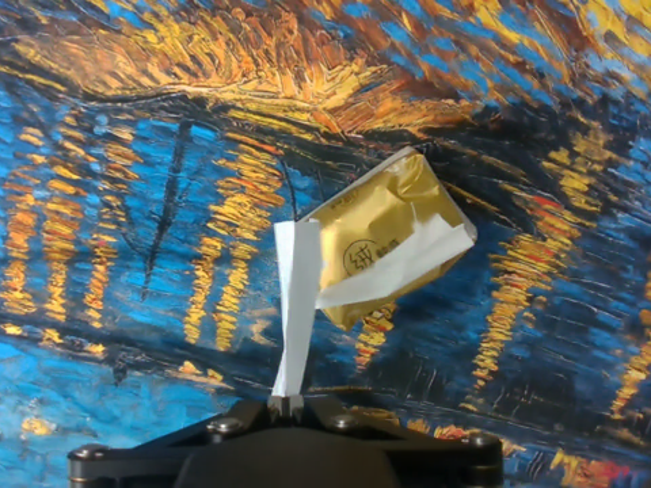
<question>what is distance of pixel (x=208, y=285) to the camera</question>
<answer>Roughly 0.529 m.</answer>
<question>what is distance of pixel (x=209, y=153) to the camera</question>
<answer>Roughly 0.491 m.</answer>
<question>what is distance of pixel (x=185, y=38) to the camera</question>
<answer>Roughly 0.461 m.</answer>
